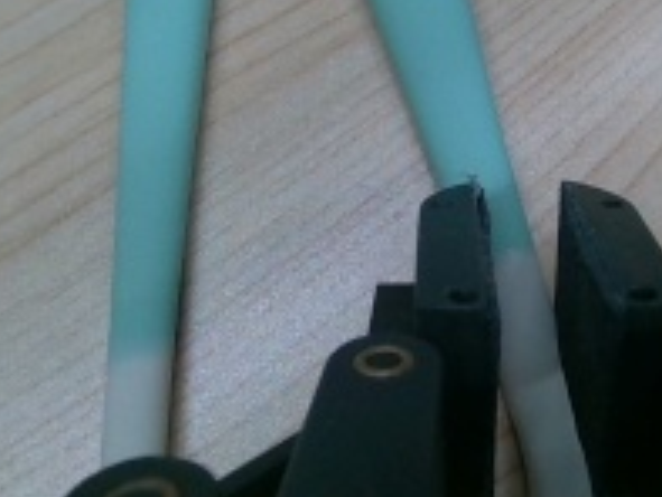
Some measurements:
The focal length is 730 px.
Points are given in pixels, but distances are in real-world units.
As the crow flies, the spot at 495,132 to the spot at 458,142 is 0.007m.
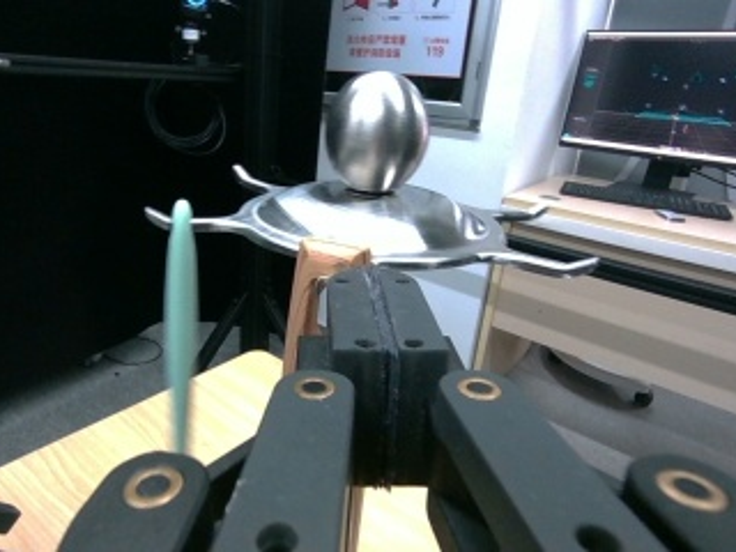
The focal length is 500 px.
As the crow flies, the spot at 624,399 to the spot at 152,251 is 1.760m.
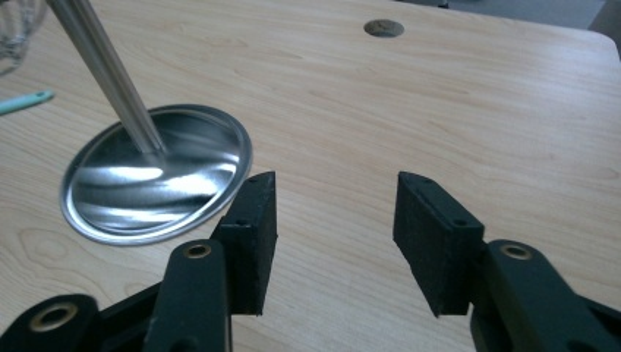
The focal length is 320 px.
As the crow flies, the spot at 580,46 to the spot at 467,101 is 0.180m.
